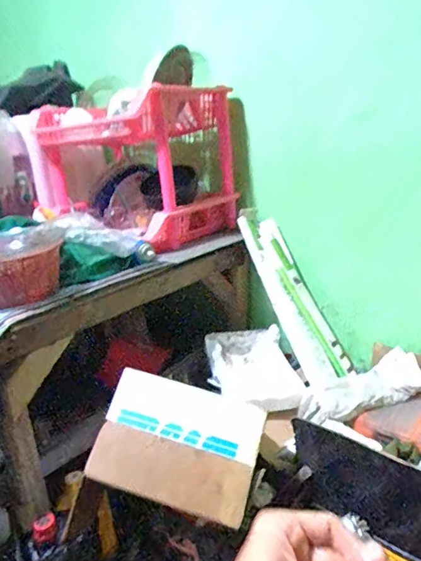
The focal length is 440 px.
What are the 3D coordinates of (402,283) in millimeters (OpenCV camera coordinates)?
(439, 8, 1010)

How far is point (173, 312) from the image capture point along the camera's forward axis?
1.092 metres

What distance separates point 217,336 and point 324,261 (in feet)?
1.102

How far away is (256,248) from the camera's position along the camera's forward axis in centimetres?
107.6

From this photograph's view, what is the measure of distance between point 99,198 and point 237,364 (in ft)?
1.851

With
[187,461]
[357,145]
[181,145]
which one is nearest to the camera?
[187,461]

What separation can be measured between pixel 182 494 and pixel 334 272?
65.7cm

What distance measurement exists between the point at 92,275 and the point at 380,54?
920 millimetres

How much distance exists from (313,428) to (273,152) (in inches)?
27.85

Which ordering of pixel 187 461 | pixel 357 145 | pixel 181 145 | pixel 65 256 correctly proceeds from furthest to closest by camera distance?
pixel 181 145
pixel 357 145
pixel 65 256
pixel 187 461

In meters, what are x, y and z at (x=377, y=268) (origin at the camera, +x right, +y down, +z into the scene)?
(0.394, -0.028, 1.044)

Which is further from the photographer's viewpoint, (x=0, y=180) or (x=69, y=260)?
(x=0, y=180)

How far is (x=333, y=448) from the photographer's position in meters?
0.769

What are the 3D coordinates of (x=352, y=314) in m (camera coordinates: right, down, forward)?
(0.354, 0.086, 1.102)

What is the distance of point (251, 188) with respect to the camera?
117.0 cm

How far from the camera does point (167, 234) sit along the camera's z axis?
103.1 centimetres

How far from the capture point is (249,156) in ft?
3.788

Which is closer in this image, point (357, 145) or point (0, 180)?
point (357, 145)

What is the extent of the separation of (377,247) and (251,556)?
0.880 m

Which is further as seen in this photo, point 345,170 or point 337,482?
point 345,170

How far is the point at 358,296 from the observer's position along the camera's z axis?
1083 mm

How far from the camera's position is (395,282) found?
3.347ft

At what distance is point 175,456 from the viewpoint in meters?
0.737
